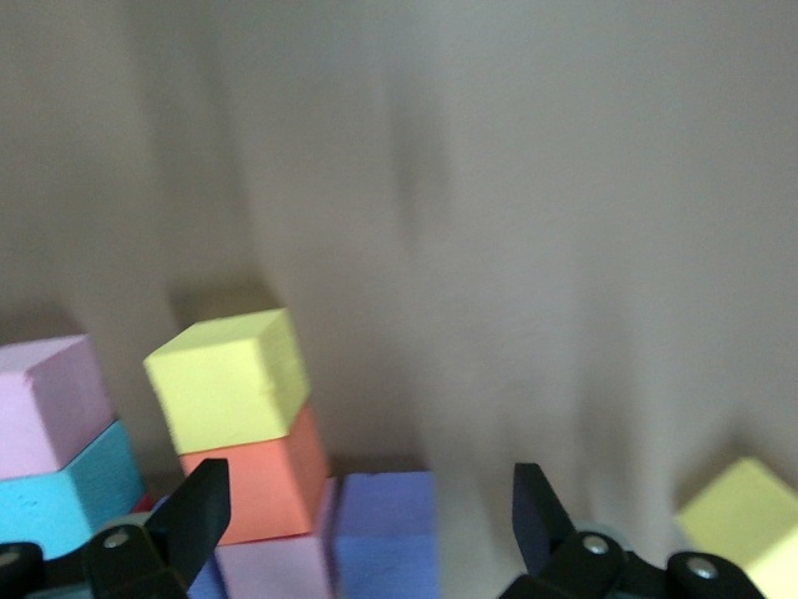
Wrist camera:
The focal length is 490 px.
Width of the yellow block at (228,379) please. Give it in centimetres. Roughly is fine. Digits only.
8
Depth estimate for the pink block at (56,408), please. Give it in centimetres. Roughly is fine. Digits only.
28
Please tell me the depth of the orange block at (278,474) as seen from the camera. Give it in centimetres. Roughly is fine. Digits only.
27
